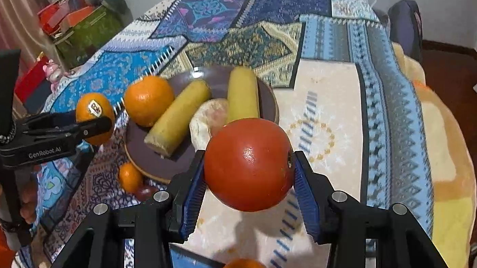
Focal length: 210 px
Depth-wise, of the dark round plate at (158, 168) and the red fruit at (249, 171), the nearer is the red fruit.
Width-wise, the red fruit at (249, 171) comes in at 1.7 inches.
